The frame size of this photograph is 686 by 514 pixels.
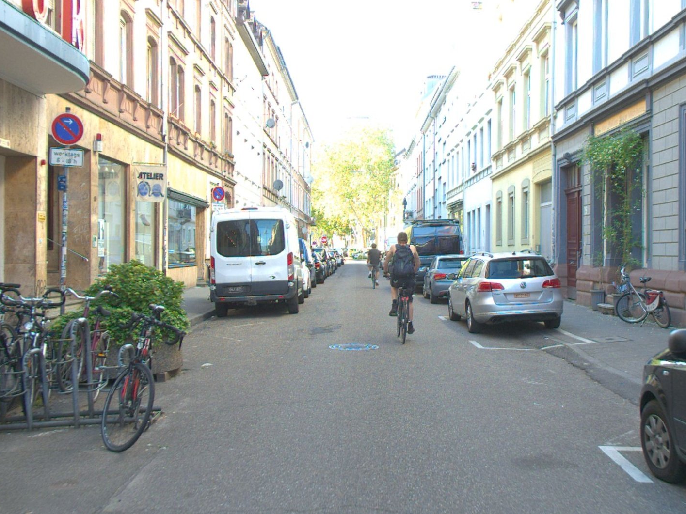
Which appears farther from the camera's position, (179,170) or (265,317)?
(179,170)

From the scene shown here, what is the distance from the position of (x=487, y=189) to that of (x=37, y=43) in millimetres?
26850

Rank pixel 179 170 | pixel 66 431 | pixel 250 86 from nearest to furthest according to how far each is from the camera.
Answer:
pixel 66 431 → pixel 179 170 → pixel 250 86

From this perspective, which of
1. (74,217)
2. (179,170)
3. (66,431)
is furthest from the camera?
(179,170)

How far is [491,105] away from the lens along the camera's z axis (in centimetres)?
3466

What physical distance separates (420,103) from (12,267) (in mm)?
58051

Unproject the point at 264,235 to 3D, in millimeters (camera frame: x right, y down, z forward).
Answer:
(-1830, -479, 18617)

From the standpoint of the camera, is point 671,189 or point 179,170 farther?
point 179,170

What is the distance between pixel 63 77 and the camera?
13193 millimetres

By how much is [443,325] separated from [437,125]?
45.2 metres

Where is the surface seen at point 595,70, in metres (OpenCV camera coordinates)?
(6.38, -4.48, 19.39)

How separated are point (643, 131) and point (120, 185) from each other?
42.9 ft

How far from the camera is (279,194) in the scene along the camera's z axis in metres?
60.3

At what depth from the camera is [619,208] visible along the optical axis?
18.0 metres

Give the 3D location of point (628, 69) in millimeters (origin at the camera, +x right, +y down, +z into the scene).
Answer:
(6296, -3954, 16926)

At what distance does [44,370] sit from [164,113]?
1718 centimetres

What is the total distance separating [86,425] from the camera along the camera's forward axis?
7061mm

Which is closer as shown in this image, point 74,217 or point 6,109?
point 6,109

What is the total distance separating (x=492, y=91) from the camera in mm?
34690

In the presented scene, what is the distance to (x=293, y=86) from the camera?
64509 millimetres

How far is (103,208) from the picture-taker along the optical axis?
20907 mm

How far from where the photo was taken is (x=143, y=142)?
21789mm

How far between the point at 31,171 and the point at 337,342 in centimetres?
647
